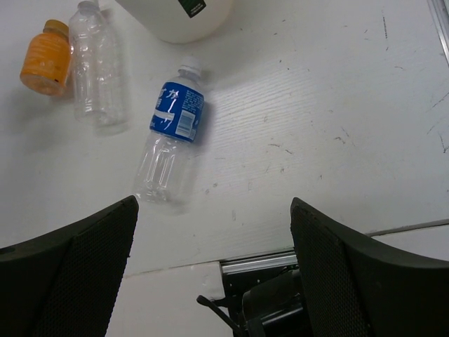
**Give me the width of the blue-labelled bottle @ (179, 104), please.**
61 mm

